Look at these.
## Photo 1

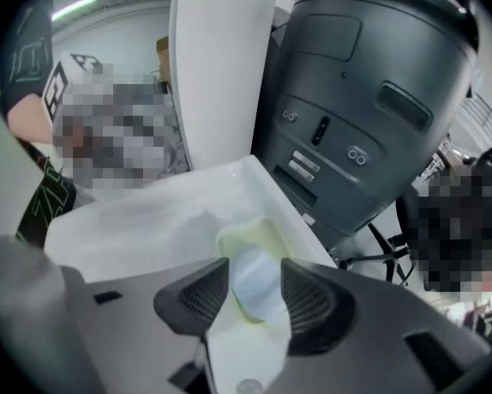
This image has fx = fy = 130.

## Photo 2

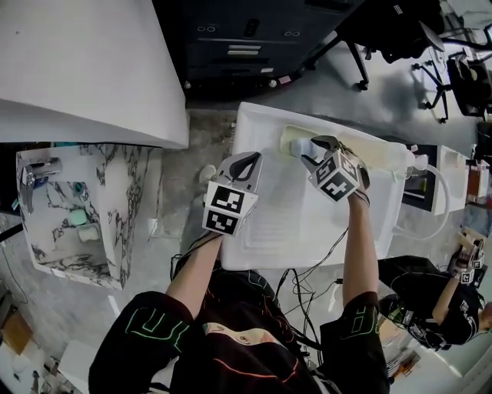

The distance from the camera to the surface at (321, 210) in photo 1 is 405 mm.
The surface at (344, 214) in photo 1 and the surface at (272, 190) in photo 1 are 305 mm apart.
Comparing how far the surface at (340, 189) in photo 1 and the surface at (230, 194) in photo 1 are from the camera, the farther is the surface at (340, 189) in photo 1.
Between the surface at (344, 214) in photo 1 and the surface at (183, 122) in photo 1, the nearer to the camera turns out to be the surface at (183, 122) in photo 1.
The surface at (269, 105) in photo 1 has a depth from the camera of 393 mm.
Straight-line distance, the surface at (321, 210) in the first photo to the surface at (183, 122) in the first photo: 503 mm.
